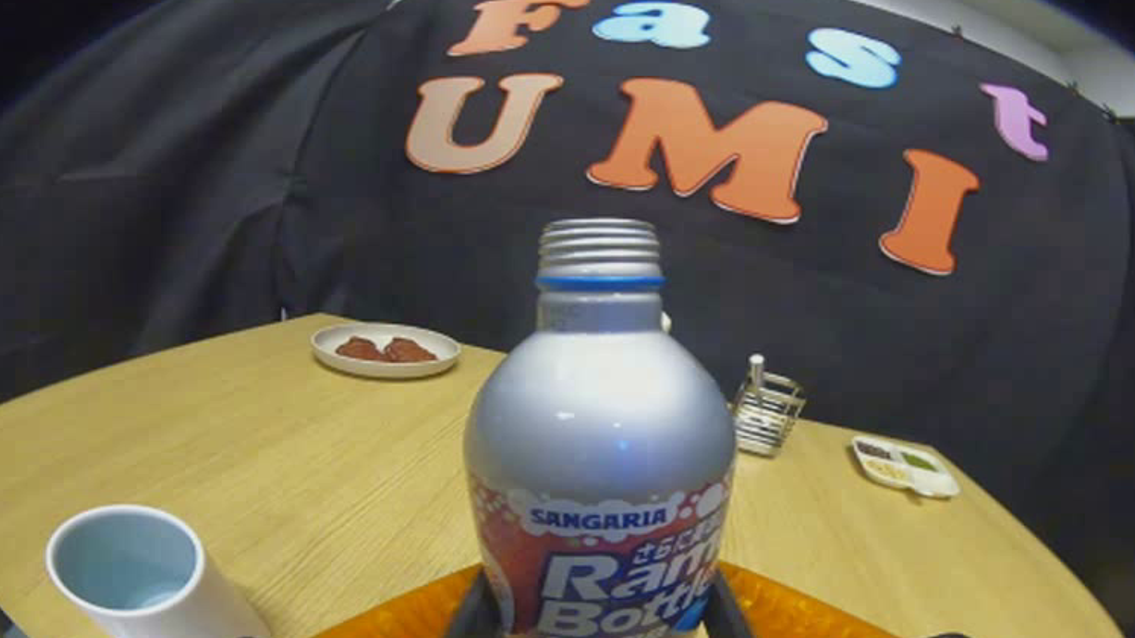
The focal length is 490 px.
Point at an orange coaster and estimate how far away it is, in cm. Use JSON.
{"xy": [818, 628], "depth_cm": 9.5}
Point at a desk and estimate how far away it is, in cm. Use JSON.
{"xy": [318, 473], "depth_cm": 33.1}
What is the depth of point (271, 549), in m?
0.233
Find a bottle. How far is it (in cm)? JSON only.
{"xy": [599, 502], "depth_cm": 9.5}
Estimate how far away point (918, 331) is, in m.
0.736
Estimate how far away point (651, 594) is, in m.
0.106
